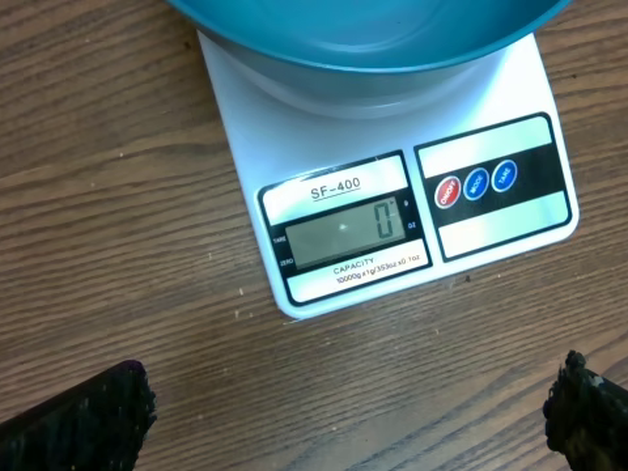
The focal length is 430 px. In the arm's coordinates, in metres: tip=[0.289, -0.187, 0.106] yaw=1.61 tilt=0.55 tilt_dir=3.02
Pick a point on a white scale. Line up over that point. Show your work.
White scale: at (401, 198)
Going straight down, the gripper lands at: (335, 324)
Gap right in the picture ≈ 0.028 m
Gap up in the picture ≈ 0.060 m
Picture right, in the arm's axes = (cos(yaw), sin(yaw)) = (cos(1.61), sin(1.61)) = (-0.039, 0.999)
Picture up, in the arm's axes = (-sin(yaw), cos(yaw)) = (-0.999, -0.039)
Move = gap right * picture right + gap up * picture up = 0.028 * (-0.039, 0.999) + 0.060 * (-0.999, -0.039) = (-0.061, 0.026) m
Target = tip + move = (0.289, -0.187) + (-0.061, 0.026) = (0.228, -0.161) m
Distance to move = sqrt((-0.061)^2 + 0.026^2) = 0.066 m
Lined up to begin with (within 0.02 m)? 0.066 >= 0.02, so no
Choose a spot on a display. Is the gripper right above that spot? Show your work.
Display: at (360, 228)
Going straight down, the gripper lands at: (335, 324)
Gap right in the picture ≈ 0.010 m
Gap up in the picture ≈ 0.046 m
Picture right, in the arm's axes = (cos(yaw), sin(yaw)) = (cos(1.61), sin(1.61)) = (-0.039, 0.999)
Picture up, in the arm's axes = (-sin(yaw), cos(yaw)) = (-0.999, -0.039)
Move = gap right * picture right + gap up * picture up = 0.010 * (-0.039, 0.999) + 0.046 * (-0.999, -0.039) = (-0.046, 0.008) m
Target = tip + move = (0.289, -0.187) + (-0.046, 0.008) = (0.243, -0.179) m
Distance to move = sqrt((-0.046)^2 + 0.008^2) = 0.047 m
Lined up (within 0.02 m)? 0.047 >= 0.02, so no
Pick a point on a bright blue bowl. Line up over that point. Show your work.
Bright blue bowl: at (377, 37)
Going straight down, the gripper lands at: (335, 324)
Gap right in the picture ≈ 0.016 m
Gap up in the picture ≈ 0.132 m
Picture right, in the arm's axes = (cos(yaw), sin(yaw)) = (cos(1.61), sin(1.61)) = (-0.039, 0.999)
Picture up, in the arm's axes = (-sin(yaw), cos(yaw)) = (-0.999, -0.039)
Move = gap right * picture right + gap up * picture up = 0.016 * (-0.039, 0.999) + 0.132 * (-0.999, -0.039) = (-0.132, 0.011) m
Target = tip + move = (0.289, -0.187) + (-0.132, 0.011) = (0.157, -0.176) m
Distance to move = sqrt((-0.132)^2 + 0.011^2) = 0.132 m
Lined up to begin with (within 0.02 m)? 0.132 >= 0.02, so no
